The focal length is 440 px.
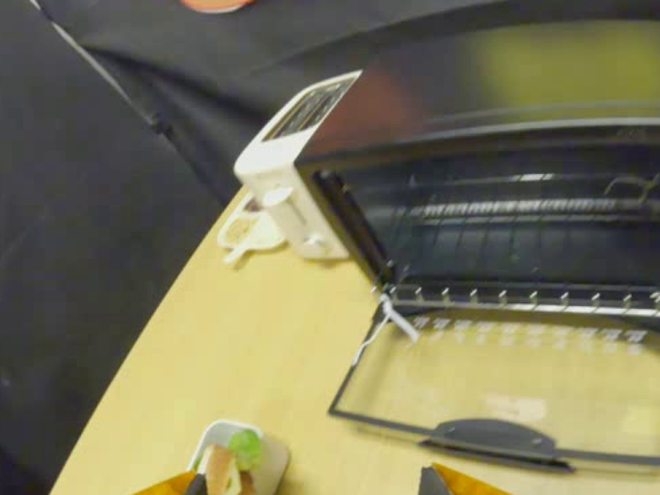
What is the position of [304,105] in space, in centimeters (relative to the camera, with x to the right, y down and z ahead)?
(-3.0, -20.7, 53.4)

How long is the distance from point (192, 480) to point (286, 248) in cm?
48.1

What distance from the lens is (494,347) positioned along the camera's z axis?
332 mm

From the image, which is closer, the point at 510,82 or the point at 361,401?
the point at 510,82

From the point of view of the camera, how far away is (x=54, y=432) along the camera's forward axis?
2.736 ft

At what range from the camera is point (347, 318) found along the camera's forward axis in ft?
1.435

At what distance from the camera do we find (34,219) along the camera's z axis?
2.809 feet

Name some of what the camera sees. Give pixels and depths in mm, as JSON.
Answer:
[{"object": "small white tray", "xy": [266, 491], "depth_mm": 299}]

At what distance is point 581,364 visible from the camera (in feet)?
0.927

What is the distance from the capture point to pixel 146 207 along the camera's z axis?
1061 mm

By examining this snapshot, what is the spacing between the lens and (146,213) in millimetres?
1060

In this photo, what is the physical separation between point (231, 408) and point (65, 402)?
29.58 inches

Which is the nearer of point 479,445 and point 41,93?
point 479,445

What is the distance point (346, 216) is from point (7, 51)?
1040mm

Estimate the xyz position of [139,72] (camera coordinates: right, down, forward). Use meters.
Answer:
(-0.427, -0.488, 0.890)

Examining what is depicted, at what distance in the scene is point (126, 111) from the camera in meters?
0.994

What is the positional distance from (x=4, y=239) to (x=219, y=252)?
0.568m

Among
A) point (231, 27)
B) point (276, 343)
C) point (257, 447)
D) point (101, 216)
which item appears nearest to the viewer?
point (257, 447)
